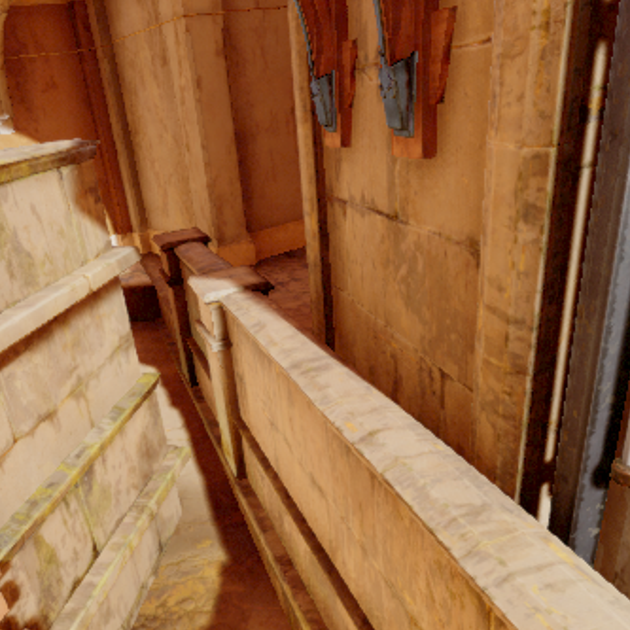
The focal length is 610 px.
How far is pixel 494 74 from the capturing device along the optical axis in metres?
2.13

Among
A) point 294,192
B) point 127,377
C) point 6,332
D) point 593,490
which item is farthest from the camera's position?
point 294,192

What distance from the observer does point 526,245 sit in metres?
2.05

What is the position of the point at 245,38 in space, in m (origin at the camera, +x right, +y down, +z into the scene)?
(-1.16, -4.12, 10.19)

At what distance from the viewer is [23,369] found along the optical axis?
3996 millimetres

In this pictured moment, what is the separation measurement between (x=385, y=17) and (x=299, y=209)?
8898 mm

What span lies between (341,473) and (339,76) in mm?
2131

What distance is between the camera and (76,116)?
11.7 metres

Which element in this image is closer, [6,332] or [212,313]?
[6,332]

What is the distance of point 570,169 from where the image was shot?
199cm

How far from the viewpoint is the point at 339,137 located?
370cm

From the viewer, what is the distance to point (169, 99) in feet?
34.7

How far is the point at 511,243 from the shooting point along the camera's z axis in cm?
210

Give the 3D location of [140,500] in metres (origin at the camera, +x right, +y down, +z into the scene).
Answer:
(-1.65, 1.75, 5.35)

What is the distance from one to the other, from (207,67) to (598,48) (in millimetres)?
8577

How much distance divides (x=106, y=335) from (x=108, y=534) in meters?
1.74

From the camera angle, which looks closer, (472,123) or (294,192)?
(472,123)

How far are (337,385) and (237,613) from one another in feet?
10.6

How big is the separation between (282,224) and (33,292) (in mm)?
7388

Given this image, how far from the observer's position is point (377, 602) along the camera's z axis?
285 cm

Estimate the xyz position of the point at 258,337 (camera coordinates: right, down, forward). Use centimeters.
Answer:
(-39, 17, 399)

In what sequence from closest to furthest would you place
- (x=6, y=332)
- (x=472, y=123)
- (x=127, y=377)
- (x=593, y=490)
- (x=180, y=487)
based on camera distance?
(x=593, y=490)
(x=472, y=123)
(x=6, y=332)
(x=127, y=377)
(x=180, y=487)

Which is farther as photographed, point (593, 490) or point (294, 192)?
point (294, 192)
